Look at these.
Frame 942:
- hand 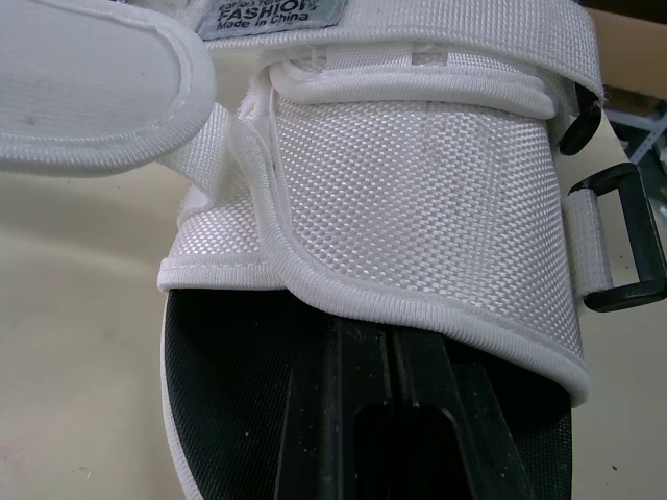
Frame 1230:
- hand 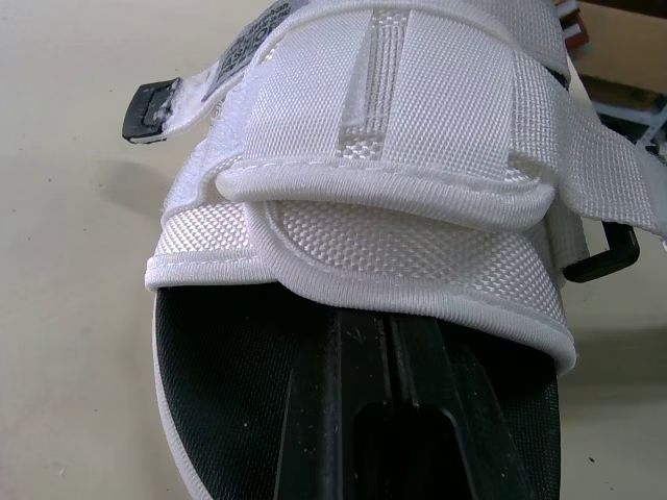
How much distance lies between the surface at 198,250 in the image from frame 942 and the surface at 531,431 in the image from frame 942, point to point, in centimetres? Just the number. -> 8.6
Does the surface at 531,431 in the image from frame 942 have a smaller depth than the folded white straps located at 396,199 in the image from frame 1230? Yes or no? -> No.
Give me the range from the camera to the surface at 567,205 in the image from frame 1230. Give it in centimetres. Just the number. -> 8.4
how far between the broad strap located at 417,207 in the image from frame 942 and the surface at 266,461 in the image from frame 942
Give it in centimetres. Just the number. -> 6.0
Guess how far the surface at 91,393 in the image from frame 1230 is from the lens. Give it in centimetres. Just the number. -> 9.1
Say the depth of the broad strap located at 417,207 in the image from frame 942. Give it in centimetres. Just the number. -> 8.0
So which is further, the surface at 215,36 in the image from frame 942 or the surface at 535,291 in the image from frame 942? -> surface at 215,36 in the image from frame 942
